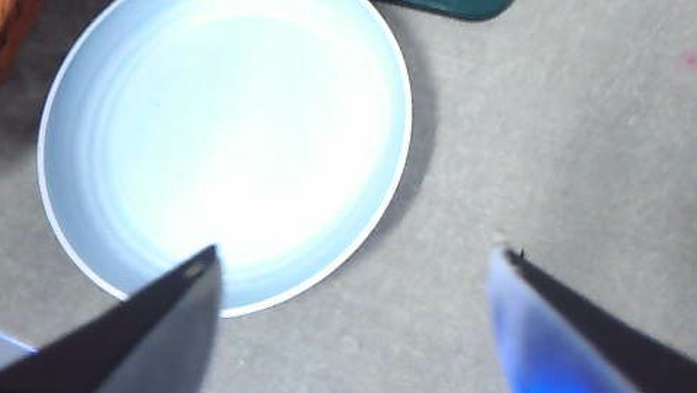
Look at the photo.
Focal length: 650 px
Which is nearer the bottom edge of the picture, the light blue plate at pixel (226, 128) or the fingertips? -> The fingertips.
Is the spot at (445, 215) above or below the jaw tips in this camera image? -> Above.
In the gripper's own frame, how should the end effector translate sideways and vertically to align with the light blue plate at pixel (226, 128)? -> Left by 0.072 m; down by 0.053 m.
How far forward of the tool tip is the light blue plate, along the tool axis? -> 0.231 m.
